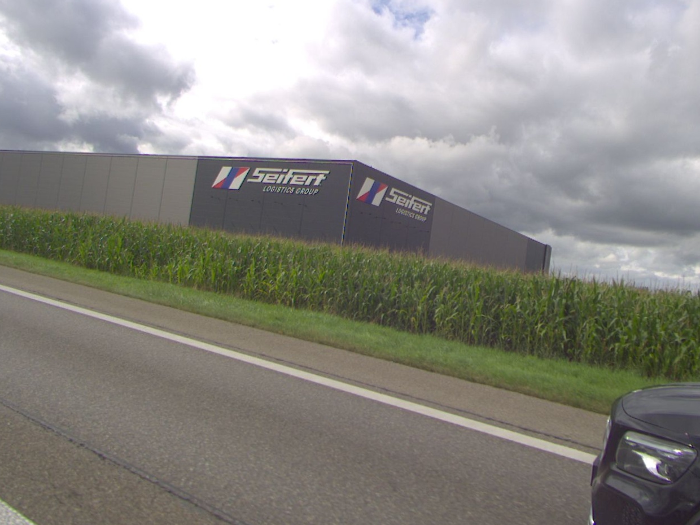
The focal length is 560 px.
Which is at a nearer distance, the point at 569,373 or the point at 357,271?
the point at 569,373

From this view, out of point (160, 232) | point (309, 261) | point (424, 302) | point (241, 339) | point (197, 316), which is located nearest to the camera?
point (241, 339)

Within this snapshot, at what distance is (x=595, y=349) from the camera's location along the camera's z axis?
1136cm

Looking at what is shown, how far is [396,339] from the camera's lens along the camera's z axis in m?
10.8

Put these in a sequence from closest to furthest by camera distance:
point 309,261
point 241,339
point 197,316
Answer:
point 241,339, point 197,316, point 309,261

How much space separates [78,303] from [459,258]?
10.5 metres

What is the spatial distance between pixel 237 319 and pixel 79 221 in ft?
52.4

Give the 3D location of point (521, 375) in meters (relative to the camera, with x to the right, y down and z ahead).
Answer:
(2.55, 1.62, 8.11)

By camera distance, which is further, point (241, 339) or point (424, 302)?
point (424, 302)

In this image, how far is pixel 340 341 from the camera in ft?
32.0

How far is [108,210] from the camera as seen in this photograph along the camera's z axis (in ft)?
84.4

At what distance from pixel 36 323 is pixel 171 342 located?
193cm

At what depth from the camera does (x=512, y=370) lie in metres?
8.50

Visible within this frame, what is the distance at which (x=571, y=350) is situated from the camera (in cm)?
1363

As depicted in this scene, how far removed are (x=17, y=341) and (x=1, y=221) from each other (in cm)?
2249

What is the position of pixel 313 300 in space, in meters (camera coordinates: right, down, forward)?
(-0.97, 1.01, 15.49)

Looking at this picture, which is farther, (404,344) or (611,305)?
(611,305)

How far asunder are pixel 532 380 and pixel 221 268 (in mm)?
11821

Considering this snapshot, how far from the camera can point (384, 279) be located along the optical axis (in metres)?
15.1

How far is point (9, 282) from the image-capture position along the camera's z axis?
12652 mm

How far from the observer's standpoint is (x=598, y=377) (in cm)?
921

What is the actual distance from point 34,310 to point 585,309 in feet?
33.5

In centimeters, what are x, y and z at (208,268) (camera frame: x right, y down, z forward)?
(-444, 20, 1816)
